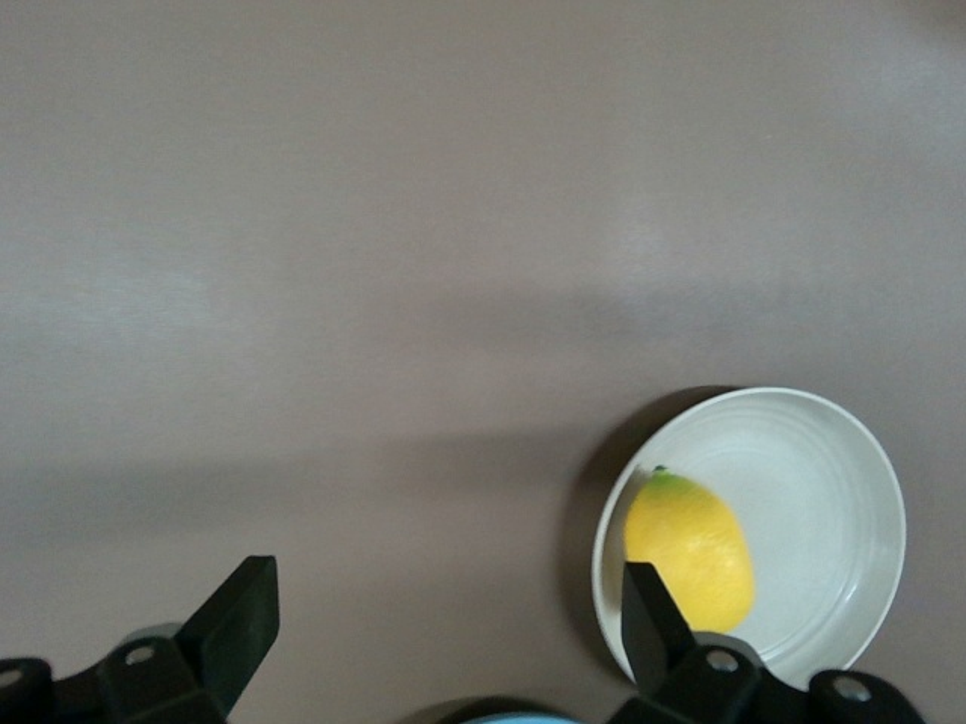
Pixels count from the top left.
[request] From the camera's view, which way would the lemon have to be slid to move it toward the gripper, left or right?
[reply] left
[request] To tap the lemon on the edge nearest to the gripper, which edge should the gripper aim for, right or left as seen by the camera?
[reply] left
